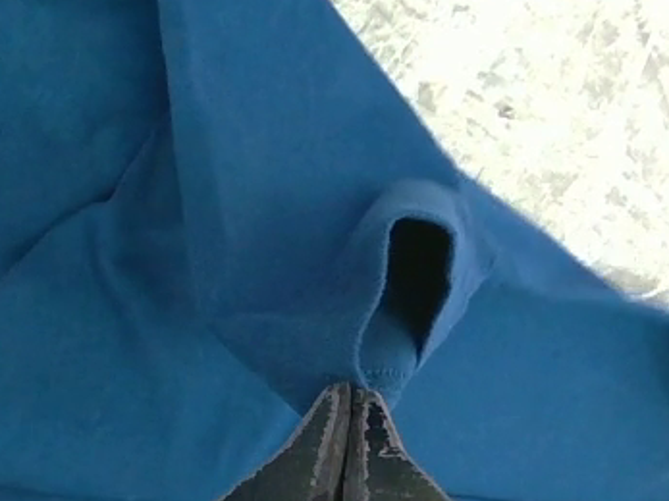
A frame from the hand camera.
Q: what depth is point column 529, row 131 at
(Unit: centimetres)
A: 38.2
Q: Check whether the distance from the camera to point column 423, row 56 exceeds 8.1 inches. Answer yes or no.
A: yes
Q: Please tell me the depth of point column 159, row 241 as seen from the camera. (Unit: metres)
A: 0.287
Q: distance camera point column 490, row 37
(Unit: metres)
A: 0.354
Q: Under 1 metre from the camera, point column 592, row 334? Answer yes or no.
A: yes
